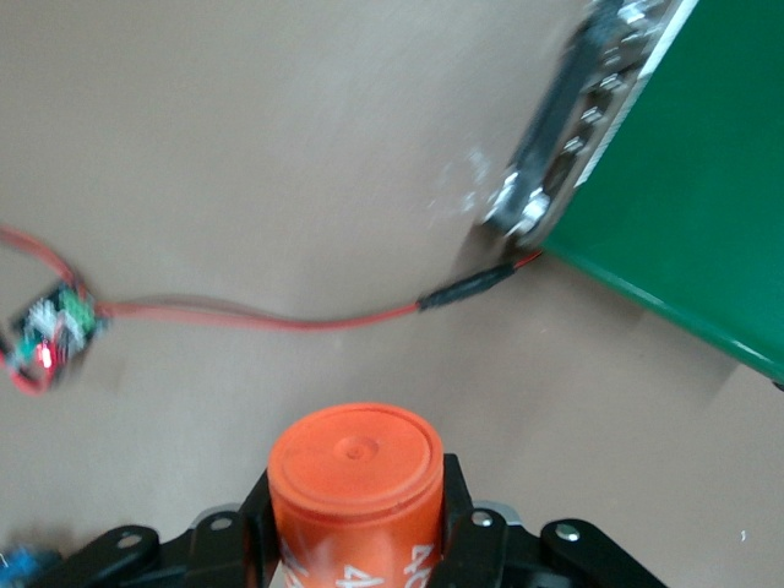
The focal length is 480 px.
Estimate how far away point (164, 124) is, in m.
0.26
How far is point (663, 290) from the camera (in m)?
0.21
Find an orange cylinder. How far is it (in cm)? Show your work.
Position in the image: (355, 490)
Edge pixels: (271, 495), (442, 495)
Span in the image = 442 - 271 = 171 px
Real span ≈ 4.2 cm
Depth = focal length × real span / span in the image = 480 × 4.2 / 171 = 11.8 cm
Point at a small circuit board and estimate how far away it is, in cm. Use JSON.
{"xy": [49, 331], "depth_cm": 27.4}
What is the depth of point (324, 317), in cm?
28.5
